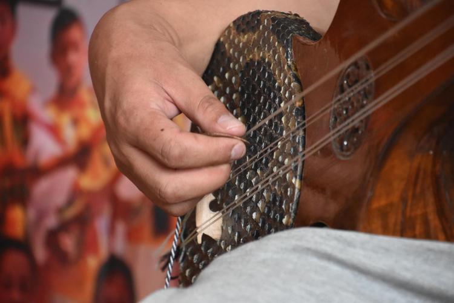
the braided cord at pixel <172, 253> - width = 0.4 cm
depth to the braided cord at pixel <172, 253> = 64.6 cm
